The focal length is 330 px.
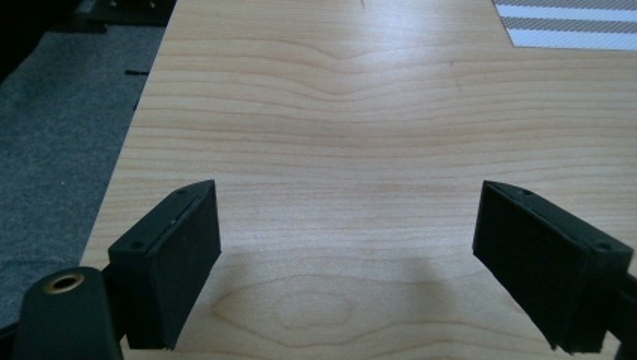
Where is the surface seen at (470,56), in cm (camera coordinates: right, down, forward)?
(8.0, -6.5, 17.0)

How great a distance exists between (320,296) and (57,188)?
995mm

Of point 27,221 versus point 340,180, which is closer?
point 340,180

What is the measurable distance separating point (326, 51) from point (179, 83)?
0.073m

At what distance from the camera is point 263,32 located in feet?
0.563

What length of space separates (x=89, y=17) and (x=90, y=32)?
0.294ft

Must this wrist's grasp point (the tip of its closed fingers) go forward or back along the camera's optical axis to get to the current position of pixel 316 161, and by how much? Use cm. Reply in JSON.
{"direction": "forward", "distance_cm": 2.0}

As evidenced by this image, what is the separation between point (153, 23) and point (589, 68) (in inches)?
52.78

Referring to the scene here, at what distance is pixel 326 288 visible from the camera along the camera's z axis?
0.357ft

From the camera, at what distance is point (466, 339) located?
0.103 metres

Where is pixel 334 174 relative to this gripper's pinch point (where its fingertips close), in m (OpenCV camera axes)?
(-0.003, -0.010, 0.017)

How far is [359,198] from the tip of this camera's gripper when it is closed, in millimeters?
14

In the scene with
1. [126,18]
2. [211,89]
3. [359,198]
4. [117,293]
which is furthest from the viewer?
[126,18]

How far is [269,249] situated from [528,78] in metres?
0.152

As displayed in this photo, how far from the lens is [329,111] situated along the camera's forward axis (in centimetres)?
14.7

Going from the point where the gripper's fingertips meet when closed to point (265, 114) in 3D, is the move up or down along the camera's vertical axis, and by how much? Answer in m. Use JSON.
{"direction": "up", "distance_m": 0.036}

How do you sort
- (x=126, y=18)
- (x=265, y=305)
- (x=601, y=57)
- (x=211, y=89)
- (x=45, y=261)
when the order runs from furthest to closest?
(x=126, y=18), (x=45, y=261), (x=601, y=57), (x=211, y=89), (x=265, y=305)

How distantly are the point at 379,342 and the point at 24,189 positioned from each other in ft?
3.500

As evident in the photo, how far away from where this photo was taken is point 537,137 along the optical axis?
5.71 inches

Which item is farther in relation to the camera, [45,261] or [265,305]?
[45,261]

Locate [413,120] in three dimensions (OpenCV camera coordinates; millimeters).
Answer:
(43, -27, 146)

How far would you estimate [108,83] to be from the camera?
1.022m

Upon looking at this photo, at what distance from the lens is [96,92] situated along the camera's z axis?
3.287ft

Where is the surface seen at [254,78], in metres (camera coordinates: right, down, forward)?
(-0.030, -0.048, 0.155)

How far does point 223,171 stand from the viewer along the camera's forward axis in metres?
0.129

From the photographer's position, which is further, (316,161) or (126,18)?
(126,18)

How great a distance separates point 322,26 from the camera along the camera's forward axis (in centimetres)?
17.6
